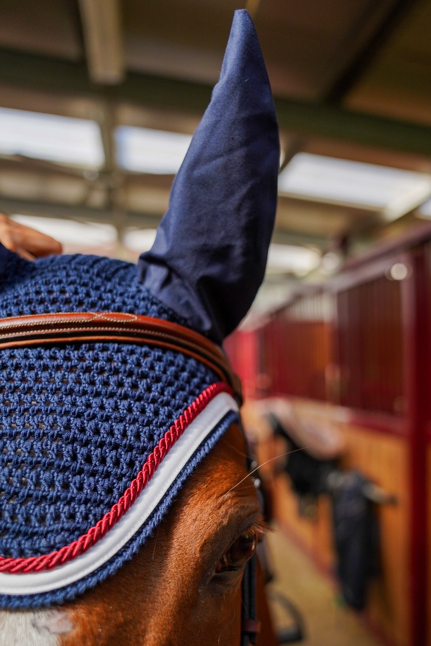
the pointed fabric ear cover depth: 319 mm
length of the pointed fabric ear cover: 190 mm
